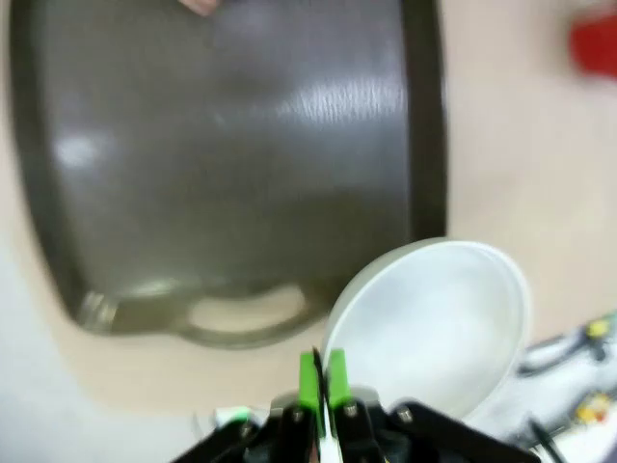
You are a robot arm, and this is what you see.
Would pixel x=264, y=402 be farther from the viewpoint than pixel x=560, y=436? Nope.
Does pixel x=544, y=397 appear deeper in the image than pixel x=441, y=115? Yep.
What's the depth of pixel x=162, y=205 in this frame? 8.5 inches.
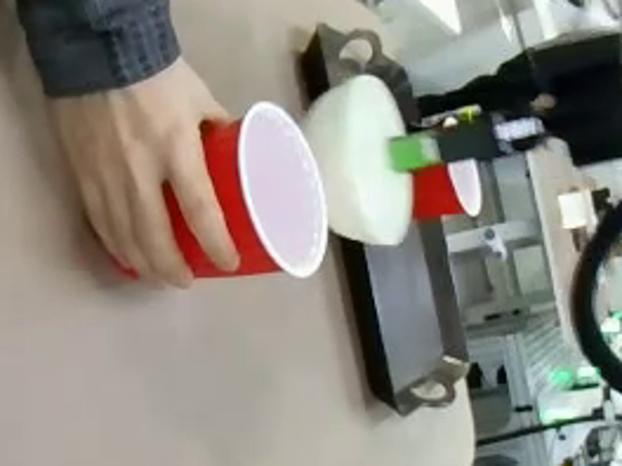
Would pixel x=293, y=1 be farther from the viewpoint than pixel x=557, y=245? Nope.
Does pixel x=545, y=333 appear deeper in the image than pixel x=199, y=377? Yep.
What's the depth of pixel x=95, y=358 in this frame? 18.3 inches.
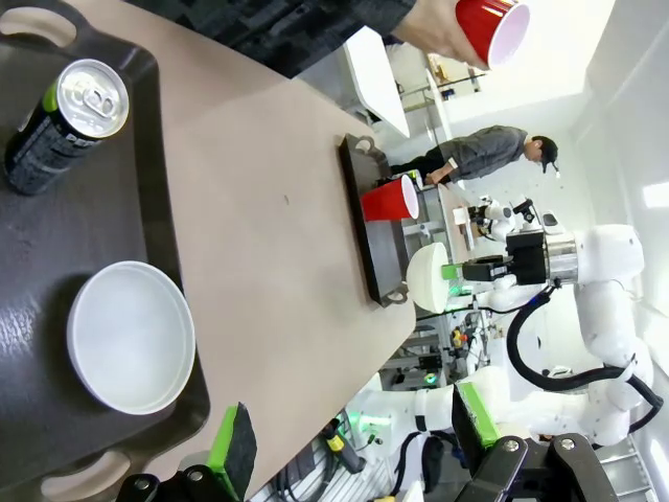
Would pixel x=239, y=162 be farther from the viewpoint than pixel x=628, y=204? Nope.
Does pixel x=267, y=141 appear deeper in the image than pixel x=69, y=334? Yep.
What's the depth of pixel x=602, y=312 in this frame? 17.8 inches.
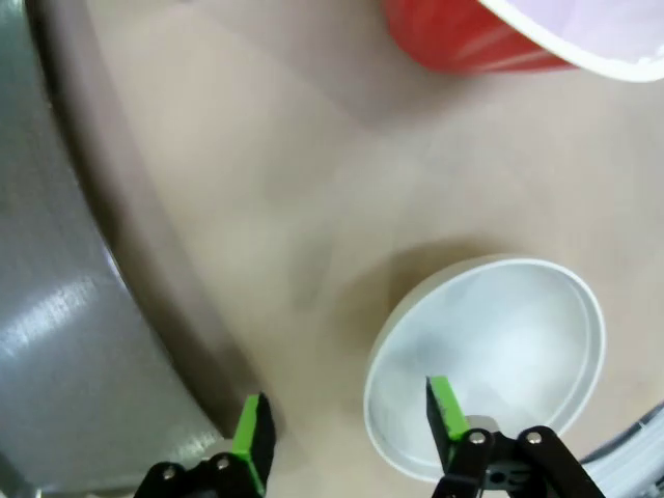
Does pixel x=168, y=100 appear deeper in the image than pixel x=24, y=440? Nope.
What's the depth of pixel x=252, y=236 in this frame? 6.5 inches.
